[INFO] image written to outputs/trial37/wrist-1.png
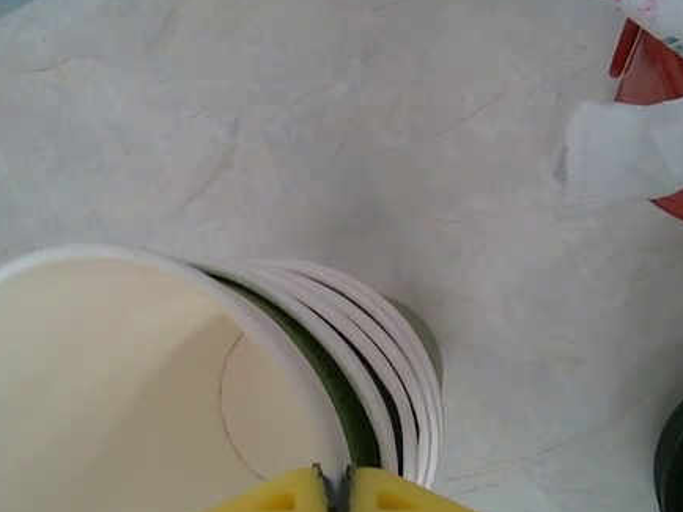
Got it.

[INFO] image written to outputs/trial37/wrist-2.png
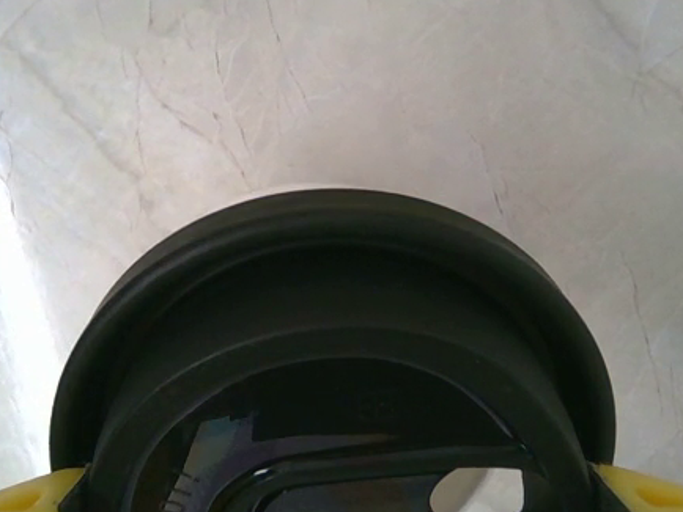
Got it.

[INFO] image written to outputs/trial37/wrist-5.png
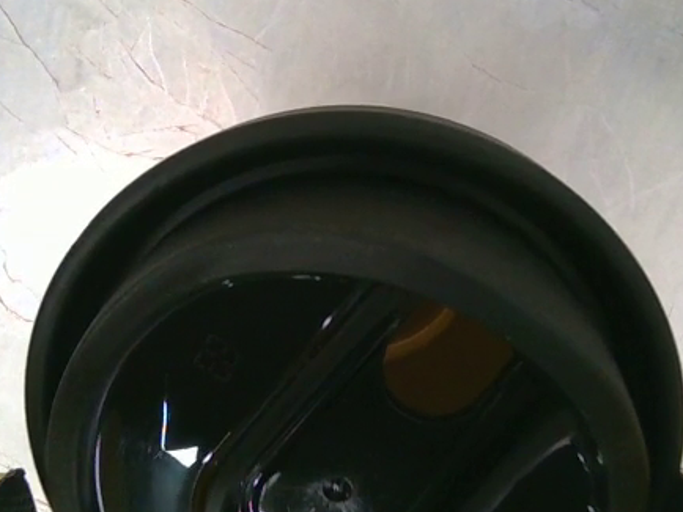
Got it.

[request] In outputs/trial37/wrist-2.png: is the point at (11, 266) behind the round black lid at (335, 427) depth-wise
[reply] yes
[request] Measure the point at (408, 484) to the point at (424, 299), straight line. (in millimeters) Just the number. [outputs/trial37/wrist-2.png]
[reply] 28
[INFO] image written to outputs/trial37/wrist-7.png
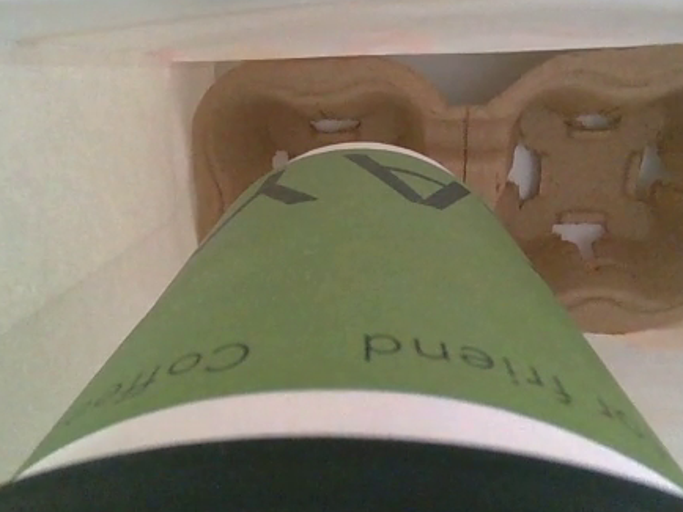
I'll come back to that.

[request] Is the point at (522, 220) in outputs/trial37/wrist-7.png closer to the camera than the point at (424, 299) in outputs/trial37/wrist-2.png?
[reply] no
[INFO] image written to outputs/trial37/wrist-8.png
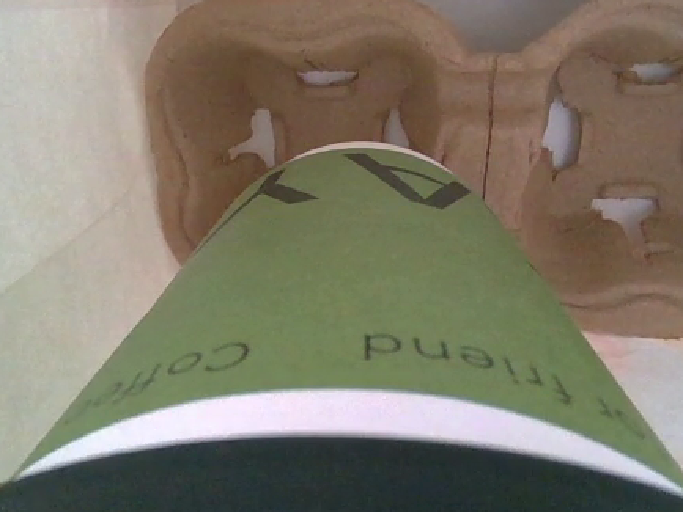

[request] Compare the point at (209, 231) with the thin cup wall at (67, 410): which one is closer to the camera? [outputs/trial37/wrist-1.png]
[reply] thin cup wall at (67, 410)
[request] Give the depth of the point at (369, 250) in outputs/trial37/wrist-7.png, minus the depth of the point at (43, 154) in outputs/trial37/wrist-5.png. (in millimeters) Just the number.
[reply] -93
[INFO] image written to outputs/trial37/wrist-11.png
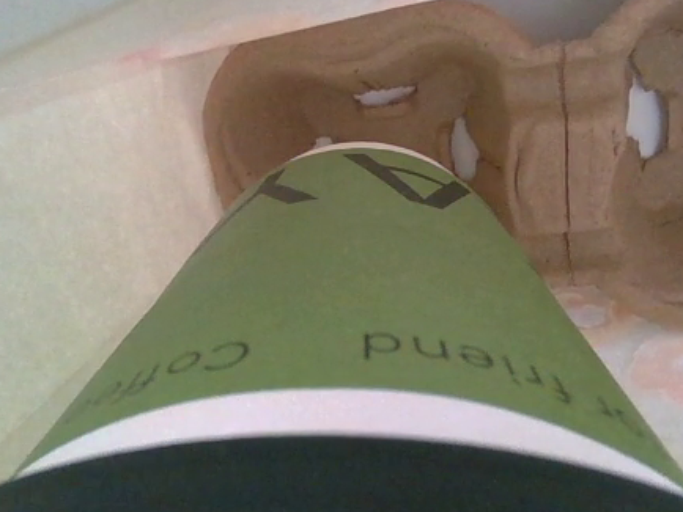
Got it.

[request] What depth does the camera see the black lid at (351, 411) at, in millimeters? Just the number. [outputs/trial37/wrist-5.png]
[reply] 77
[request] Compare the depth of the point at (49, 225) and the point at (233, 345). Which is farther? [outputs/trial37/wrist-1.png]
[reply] point at (49, 225)
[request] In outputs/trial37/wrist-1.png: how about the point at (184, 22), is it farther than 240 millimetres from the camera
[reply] yes
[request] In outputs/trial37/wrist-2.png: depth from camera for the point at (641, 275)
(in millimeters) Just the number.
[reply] 248
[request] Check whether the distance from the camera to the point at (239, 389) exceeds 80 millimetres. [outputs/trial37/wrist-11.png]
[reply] no
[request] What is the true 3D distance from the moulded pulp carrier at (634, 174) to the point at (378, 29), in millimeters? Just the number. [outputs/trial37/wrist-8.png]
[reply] 111
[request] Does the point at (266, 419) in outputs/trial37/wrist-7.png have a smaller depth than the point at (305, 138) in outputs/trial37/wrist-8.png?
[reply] yes
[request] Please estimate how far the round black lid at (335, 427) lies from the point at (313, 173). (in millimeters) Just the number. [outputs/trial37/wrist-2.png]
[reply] 158
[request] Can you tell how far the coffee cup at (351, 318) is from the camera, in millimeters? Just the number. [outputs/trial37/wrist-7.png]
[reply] 75
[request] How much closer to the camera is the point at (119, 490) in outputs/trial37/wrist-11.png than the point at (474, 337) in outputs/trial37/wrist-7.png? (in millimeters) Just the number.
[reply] 22
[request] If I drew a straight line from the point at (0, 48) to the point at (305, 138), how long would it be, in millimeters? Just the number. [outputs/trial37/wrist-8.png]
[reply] 121
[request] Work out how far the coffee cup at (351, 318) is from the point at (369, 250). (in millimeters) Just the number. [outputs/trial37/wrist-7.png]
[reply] 19
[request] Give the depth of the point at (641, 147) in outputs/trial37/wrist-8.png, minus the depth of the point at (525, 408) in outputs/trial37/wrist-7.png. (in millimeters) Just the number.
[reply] 165
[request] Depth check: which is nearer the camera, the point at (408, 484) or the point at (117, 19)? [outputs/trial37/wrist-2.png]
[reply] point at (408, 484)
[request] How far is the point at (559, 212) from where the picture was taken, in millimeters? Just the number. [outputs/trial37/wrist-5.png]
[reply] 83
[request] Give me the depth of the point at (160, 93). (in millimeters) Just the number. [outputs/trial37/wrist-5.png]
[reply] 179
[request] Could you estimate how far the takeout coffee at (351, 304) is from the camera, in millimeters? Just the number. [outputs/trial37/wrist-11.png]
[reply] 75
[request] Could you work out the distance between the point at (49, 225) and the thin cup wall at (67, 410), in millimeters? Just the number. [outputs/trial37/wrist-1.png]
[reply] 236
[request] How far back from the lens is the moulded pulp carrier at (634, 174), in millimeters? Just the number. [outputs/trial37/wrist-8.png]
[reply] 232
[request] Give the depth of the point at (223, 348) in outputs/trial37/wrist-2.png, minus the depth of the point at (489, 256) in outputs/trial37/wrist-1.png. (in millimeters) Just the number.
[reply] -199
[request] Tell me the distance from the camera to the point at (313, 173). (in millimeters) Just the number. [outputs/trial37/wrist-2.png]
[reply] 230
